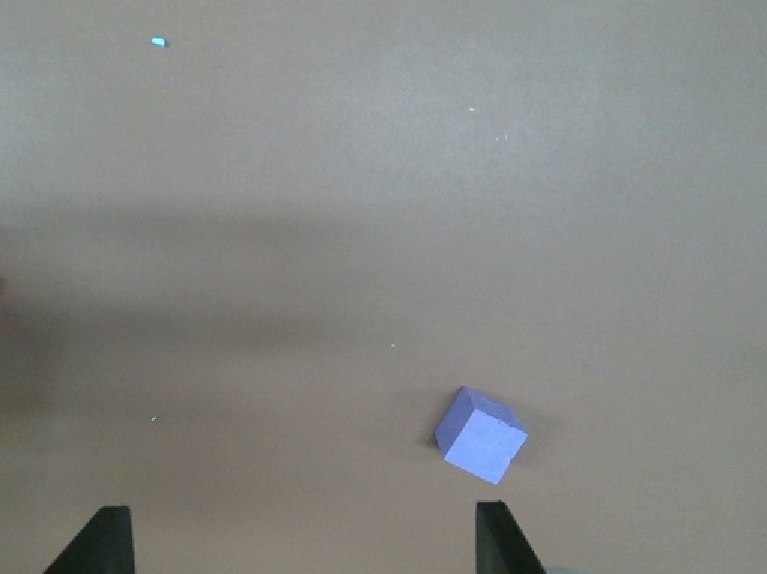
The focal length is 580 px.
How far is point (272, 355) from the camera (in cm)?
58.4
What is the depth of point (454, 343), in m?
0.577
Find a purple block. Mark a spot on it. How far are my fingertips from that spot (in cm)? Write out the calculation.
Where the fingertips would meet: pixel (306, 510), depth ≈ 16.4 cm
Purple block: pixel (480, 435), depth ≈ 53.9 cm
Forward = object depth - fingertip depth = 53.9 - 16.4 = 37.5 cm
Right of the fingertips ≈ 13.6 cm
Down from the fingertips ≈ 6.7 cm
Straight-line distance = √(forward² + right² + down²) = √(37.5² + 13.6² + 6.7²) = 40.4 cm
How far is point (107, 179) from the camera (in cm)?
54.7
